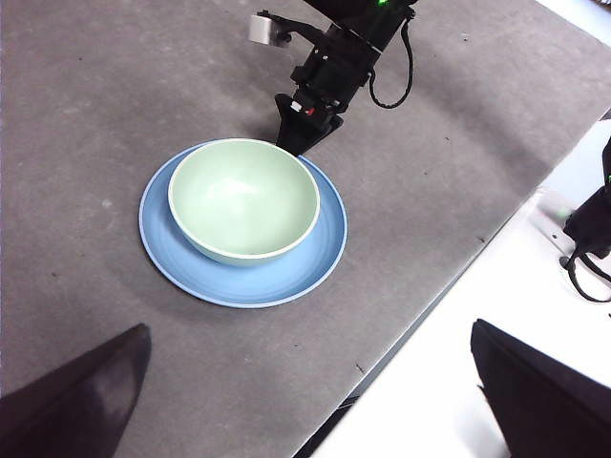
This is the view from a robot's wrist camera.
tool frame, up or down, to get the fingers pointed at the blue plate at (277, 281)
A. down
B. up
A.

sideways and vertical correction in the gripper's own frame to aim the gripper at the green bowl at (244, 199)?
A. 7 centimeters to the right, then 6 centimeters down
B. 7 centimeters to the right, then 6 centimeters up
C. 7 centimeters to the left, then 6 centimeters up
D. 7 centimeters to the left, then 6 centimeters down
D.

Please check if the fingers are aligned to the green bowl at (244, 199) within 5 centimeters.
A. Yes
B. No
B.

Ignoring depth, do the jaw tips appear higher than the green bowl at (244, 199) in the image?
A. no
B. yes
A.

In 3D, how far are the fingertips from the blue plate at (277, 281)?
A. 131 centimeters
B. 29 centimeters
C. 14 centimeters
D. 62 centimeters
B.

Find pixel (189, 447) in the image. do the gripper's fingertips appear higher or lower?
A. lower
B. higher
B.

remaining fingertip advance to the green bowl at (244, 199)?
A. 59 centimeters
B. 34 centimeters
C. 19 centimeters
B.

